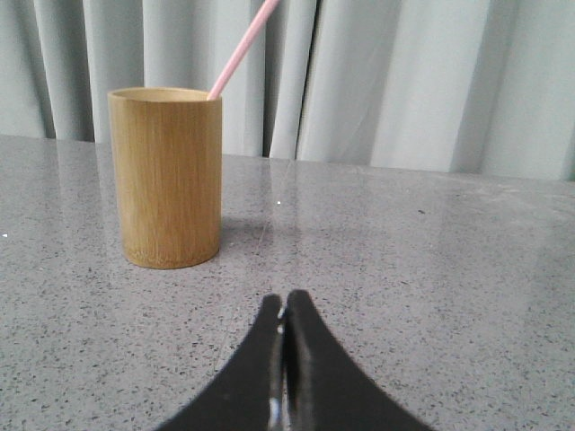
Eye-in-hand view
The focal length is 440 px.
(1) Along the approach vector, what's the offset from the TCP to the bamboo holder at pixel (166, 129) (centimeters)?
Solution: Something like 20.3 centimeters.
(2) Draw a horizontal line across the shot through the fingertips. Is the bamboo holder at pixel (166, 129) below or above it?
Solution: In the shot, the bamboo holder at pixel (166, 129) is above the fingertips.
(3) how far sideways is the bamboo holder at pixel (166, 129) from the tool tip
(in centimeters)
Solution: Just about 8.5 centimeters left.
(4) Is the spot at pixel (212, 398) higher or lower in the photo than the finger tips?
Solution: The spot at pixel (212, 398) is lower in the photo.
